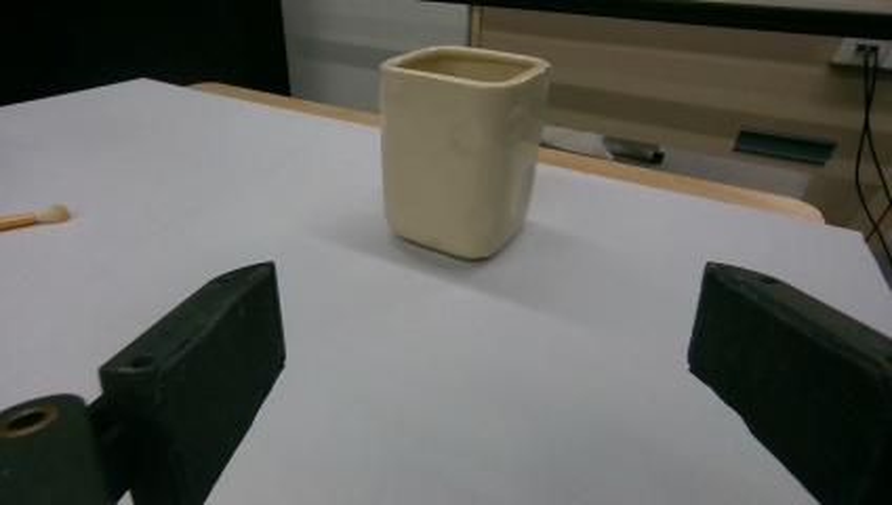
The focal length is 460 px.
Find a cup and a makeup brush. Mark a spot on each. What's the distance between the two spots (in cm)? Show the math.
Cup: at (463, 93), depth: about 22.3 cm
Makeup brush: at (53, 215), depth: about 30.3 cm
Difference across the image: about 27.6 cm
Depth difference = 30.3 - 22.3 = 8.0 cm
Distance = sqrt(difference across the image^2 + depth difference^2) = sqrt(27.6^2 + 8.0^2) = 28.7 cm
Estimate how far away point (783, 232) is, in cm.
32.8
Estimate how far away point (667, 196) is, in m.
0.37
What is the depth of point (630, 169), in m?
0.46
